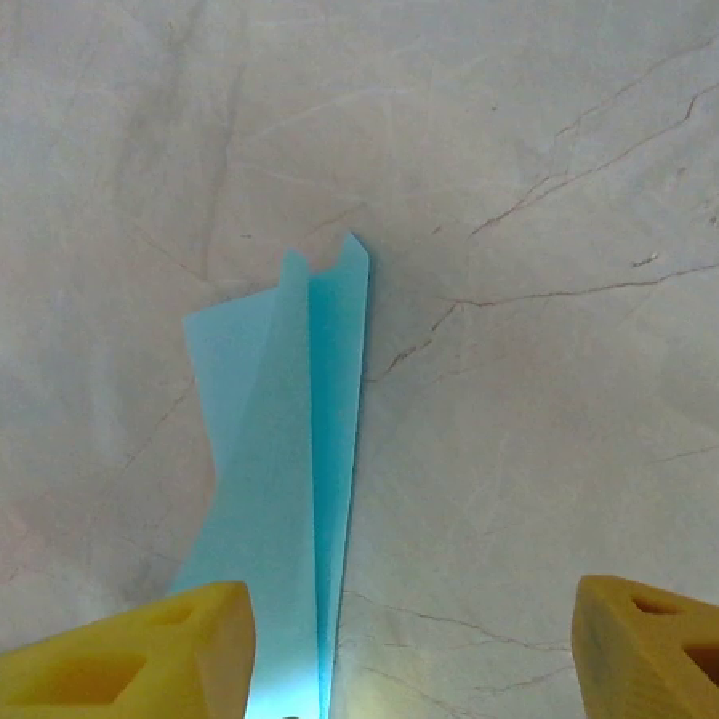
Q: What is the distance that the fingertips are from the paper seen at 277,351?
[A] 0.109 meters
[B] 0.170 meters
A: [A] 0.109 meters
